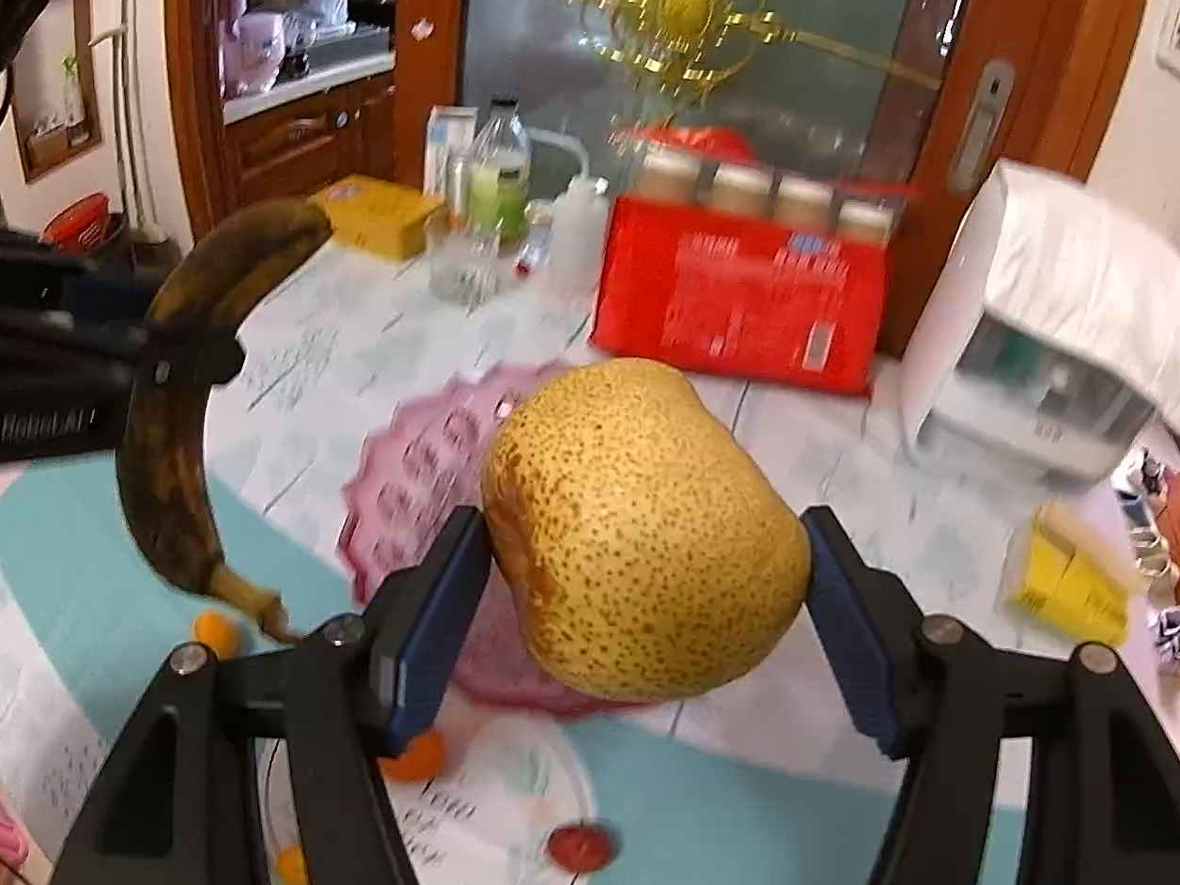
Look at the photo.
Input: If a vertical line swept across the image from right to left, which would it hit last: the banana at (261, 243) or the red package at (705, 290)?
Output: The banana.
Input: If a box is put right beside the banana at (261, 243) on its right-hand side in the picture, is it horizontally closer to the red package at (705, 290) than the banana at (261, 243) is?
Output: Yes.
Input: If you slide a sheet of paper up over the printed photo from its bottom edge, which of the speckled yellow pear at (647, 549) or the red package at (705, 290) gets hidden first?
Output: The speckled yellow pear.
Input: Which would a tape measure from the camera show a smaller reading for, the red package at (705, 290) or the speckled yellow pear at (647, 549)?
Output: The speckled yellow pear.
Input: If the image is revealed gradually from the bottom up, which of the banana at (261, 243) or the speckled yellow pear at (647, 549) appears last?
Output: The banana.
